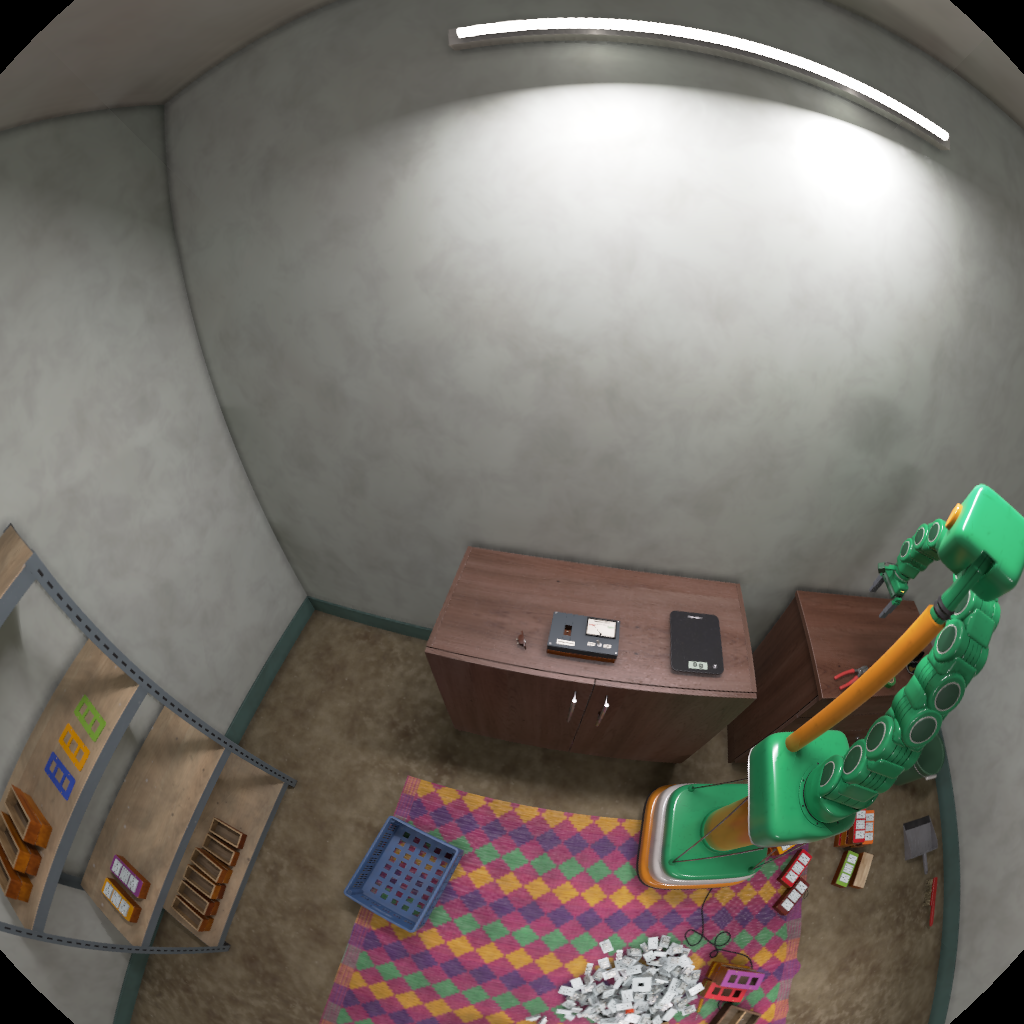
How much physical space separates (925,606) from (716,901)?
157.0cm

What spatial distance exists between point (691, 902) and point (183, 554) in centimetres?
244.5

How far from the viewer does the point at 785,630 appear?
127.5cm

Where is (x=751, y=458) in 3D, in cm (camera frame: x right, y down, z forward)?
(67.1, -15.0, 99.5)

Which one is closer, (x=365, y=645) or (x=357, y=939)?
(x=357, y=939)

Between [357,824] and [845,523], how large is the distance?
7.169ft

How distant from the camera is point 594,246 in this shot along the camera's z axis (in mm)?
761

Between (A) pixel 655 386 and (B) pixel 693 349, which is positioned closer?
(B) pixel 693 349

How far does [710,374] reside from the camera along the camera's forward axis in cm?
88.5

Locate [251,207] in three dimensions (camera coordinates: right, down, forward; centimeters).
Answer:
(-77.2, -90.2, 78.4)

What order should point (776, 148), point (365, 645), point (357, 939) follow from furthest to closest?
1. point (365, 645)
2. point (357, 939)
3. point (776, 148)

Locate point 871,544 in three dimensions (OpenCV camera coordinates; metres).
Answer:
(1.276, 0.115, 1.040)

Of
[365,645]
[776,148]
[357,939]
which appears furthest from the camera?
[365,645]

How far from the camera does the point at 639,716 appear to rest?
1.13 metres

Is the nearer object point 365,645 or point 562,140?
point 562,140

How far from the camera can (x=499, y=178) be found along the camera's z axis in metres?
0.69

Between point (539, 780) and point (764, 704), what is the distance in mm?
985

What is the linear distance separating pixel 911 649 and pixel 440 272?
128.2 cm

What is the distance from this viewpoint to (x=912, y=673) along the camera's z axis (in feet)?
2.83

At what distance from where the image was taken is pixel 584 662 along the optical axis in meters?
1.09

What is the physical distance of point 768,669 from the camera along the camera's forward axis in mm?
1336

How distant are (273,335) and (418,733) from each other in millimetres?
1709

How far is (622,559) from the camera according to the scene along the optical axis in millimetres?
1351
